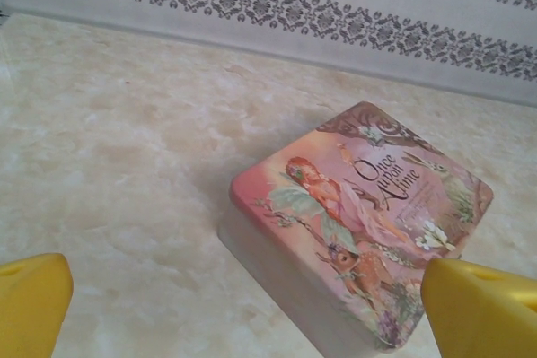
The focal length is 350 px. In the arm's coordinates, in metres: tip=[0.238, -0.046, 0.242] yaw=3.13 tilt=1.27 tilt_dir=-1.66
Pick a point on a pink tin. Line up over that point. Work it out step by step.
Pink tin: at (342, 218)
Spot straight below the gripper: below the image
Error right in the image ~ 0.122 m
Error up in the image ~ 0.135 m
Image right, in the arm's axes = (cos(yaw), sin(yaw)) = (cos(3.13), sin(3.13)) = (-1.000, 0.012)
Image up, in the arm's axes = (-sin(yaw), cos(yaw)) = (-0.012, -1.000)
Move = error right * image right + error up * image up = 0.122 * (-1.000, 0.012) + 0.135 * (-0.012, -1.000) = (-0.124, -0.134) m
Goal = tip + move = (0.238, -0.046) + (-0.124, -0.134) = (0.114, -0.180) m
Length of the move = sqrt((-0.124)**2 + (-0.134)**2) = 0.183 m
Lined up before the move (within 0.02 m)? 0.183 >= 0.02, so no
